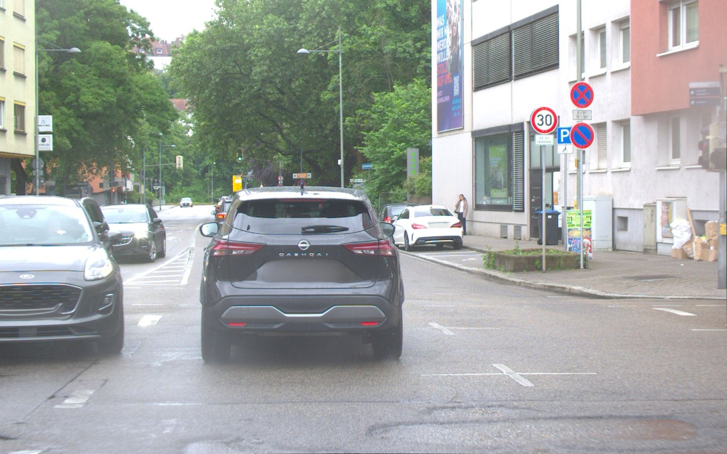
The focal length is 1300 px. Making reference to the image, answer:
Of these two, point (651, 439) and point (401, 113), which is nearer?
point (651, 439)

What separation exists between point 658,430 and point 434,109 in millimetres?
59815

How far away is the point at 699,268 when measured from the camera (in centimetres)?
2663

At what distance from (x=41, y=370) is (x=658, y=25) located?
972 inches

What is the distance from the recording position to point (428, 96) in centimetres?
6970

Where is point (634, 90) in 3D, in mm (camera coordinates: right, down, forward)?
(7460, -3566, 35374)

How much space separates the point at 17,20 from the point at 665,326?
169 feet

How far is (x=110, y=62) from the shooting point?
78.9 m

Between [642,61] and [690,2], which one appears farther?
[642,61]

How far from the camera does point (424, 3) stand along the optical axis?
76.8m

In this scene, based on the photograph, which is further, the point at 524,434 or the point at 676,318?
the point at 676,318

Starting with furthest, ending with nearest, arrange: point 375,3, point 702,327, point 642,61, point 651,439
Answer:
point 375,3, point 642,61, point 702,327, point 651,439

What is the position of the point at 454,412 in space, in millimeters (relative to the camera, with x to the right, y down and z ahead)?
(665, 1337, 9192)

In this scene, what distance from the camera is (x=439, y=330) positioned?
47.4 feet

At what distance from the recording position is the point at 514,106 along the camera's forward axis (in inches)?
1828

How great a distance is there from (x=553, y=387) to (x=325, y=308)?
194cm

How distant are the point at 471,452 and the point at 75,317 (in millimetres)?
5292

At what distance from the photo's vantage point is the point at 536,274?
88.6 feet

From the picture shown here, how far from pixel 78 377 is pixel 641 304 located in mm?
10687

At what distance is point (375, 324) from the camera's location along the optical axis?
10799 millimetres

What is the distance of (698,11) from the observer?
103 feet

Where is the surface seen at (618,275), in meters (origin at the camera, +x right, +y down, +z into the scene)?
(5.07, 1.03, 25.53)

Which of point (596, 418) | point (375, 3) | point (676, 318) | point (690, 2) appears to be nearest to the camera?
point (596, 418)
